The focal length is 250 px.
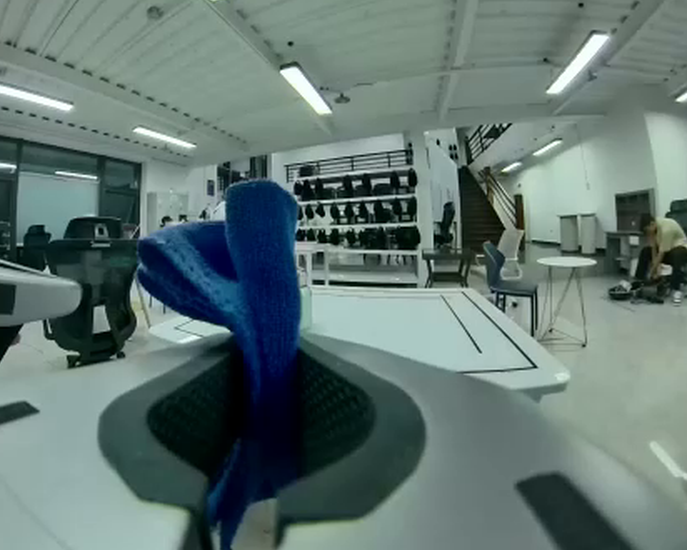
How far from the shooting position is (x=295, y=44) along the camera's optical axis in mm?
1765

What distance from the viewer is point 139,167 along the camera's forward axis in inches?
146.82

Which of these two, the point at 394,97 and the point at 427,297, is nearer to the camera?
the point at 427,297

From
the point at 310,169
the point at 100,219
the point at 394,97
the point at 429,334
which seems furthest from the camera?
the point at 310,169

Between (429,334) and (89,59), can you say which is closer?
(429,334)

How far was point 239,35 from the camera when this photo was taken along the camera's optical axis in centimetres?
131.8

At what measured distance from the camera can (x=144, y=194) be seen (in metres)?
3.821

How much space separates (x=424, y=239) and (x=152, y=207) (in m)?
5.014

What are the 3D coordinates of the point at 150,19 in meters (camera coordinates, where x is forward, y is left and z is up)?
(0.939, 1.456, 2.048)

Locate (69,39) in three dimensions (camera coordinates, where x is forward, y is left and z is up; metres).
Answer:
(0.677, 2.316, 1.985)

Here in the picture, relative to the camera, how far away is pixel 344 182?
3.728 m

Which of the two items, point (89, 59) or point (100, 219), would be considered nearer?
point (100, 219)

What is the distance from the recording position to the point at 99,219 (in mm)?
815

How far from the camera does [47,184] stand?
6.866 ft

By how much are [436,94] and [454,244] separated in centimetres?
336.0

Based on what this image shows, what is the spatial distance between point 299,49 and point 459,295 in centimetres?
262.3

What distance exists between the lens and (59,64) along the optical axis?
0.852 metres

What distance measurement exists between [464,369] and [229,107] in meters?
3.925

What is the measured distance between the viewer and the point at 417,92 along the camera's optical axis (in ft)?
9.945

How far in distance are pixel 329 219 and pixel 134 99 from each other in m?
3.370

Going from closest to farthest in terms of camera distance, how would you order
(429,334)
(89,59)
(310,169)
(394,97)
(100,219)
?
(429,334)
(100,219)
(89,59)
(394,97)
(310,169)

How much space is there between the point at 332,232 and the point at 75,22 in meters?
4.123

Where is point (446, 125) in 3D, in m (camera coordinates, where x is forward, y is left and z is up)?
(3.657, -1.798, 2.286)
